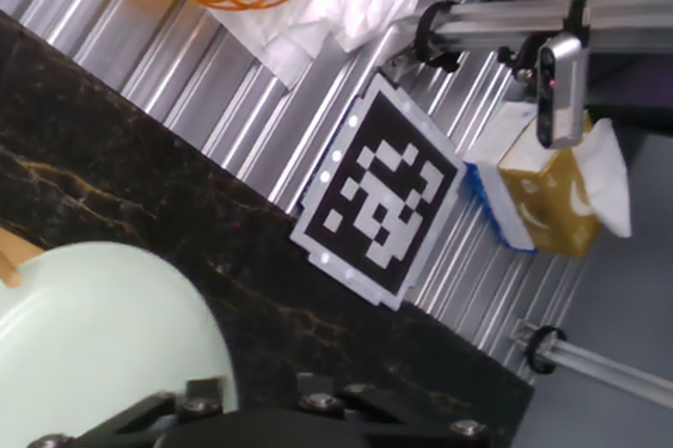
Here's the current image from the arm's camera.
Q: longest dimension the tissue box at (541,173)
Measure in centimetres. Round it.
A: 15 cm
